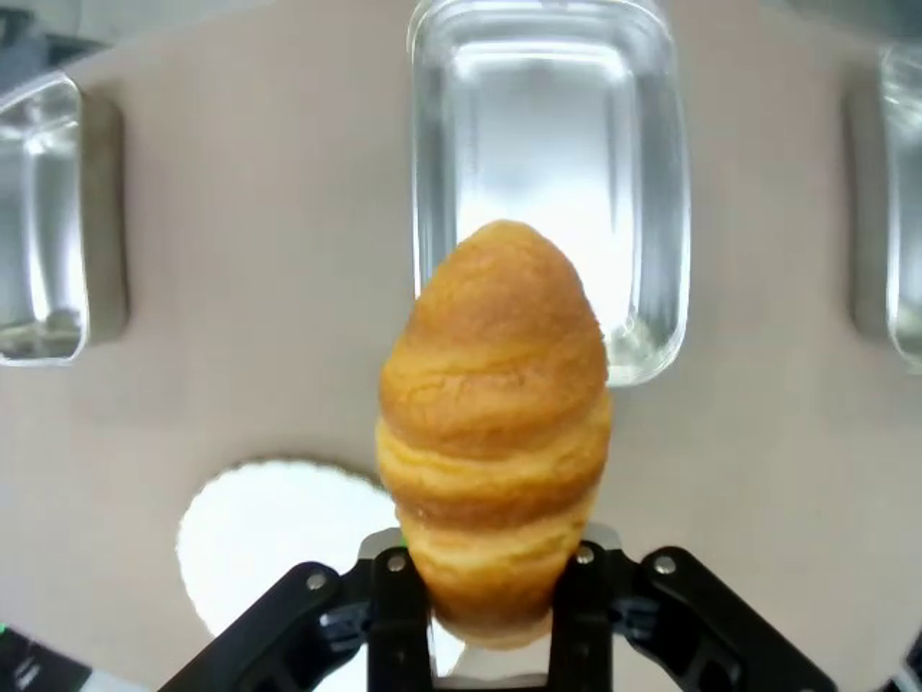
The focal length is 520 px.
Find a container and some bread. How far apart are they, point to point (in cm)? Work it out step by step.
Container: at (540, 129), depth ≈ 26.6 cm
Bread: at (493, 389), depth ≈ 8.7 cm
Difference across the image ≈ 13.7 cm
Depth difference = 26.6 − 8.7 = 17.9 cm
Distance = √(difference across the image² + depth difference²) = √(13.7² + 17.9²) = 22.5 cm
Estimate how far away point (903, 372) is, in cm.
27.6
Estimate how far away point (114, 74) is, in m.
0.27
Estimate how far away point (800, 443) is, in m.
0.29
